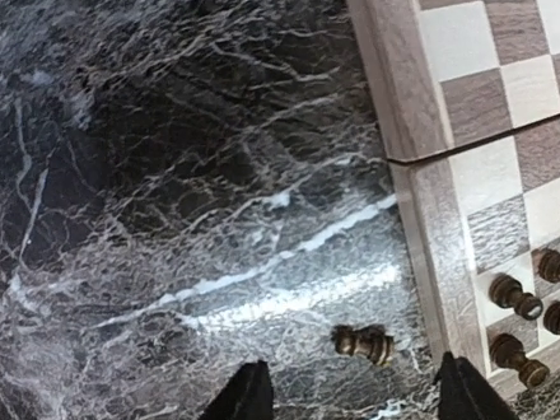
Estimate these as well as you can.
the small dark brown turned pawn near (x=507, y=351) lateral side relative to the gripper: right
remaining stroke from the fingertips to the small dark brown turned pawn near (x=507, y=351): 6.9 centimetres
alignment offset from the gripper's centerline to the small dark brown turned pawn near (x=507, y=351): right: 7.6 centimetres, down: 7.9 centimetres
